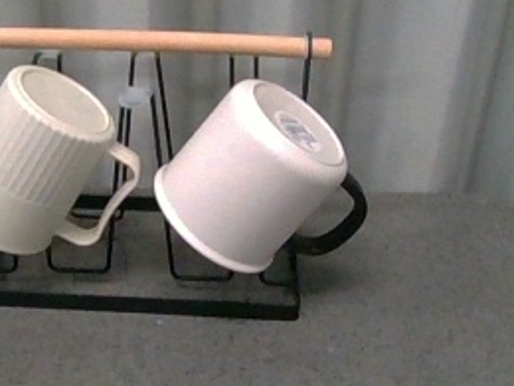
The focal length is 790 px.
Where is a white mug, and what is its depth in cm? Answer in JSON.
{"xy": [265, 159], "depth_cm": 44.7}
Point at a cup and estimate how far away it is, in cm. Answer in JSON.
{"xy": [32, 153], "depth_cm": 46.6}
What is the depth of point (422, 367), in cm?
50.0
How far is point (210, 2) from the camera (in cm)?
65.8
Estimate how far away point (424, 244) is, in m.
0.62
